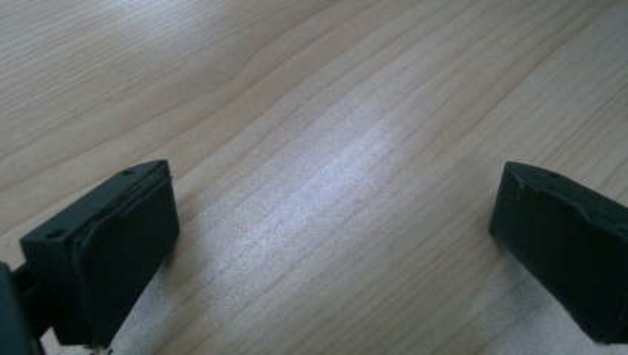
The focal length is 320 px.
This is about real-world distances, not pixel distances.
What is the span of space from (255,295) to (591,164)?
0.389 ft

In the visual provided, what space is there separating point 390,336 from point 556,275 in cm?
4.3

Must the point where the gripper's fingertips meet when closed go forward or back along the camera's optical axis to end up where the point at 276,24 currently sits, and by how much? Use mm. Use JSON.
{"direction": "forward", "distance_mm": 18}

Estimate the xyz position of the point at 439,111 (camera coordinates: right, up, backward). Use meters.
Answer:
(0.045, 0.024, -0.115)

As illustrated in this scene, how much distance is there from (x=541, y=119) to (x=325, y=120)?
78 millimetres

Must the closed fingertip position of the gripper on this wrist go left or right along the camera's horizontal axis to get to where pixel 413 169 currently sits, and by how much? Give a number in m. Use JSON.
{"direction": "right", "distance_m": 0.023}

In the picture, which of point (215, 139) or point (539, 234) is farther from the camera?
point (215, 139)

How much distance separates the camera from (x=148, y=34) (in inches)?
4.95

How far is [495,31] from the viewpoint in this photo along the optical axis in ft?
0.428

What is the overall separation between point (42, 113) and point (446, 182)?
0.460 ft

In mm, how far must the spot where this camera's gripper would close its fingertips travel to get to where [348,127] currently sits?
19

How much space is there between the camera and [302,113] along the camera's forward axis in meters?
0.114

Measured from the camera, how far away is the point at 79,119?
0.363 ft

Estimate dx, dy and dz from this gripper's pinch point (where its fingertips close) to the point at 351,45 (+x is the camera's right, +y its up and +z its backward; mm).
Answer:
(5, 54, -15)

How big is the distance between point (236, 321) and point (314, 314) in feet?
0.071

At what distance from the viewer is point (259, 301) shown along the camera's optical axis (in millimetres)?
90

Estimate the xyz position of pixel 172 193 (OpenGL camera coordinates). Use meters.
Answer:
(-0.036, -0.004, -0.082)

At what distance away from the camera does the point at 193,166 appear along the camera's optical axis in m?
0.105

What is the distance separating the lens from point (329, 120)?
113 millimetres

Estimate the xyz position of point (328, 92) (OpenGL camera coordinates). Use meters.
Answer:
(0.005, 0.031, -0.117)

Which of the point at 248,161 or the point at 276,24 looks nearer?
the point at 248,161

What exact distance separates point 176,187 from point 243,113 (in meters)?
0.034

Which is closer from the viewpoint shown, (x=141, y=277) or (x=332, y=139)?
(x=141, y=277)

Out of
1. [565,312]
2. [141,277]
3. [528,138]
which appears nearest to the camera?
[141,277]

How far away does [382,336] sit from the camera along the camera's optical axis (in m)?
0.087

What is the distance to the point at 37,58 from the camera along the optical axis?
0.120 m

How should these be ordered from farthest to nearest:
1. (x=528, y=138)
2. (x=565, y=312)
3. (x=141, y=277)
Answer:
(x=528, y=138) → (x=565, y=312) → (x=141, y=277)
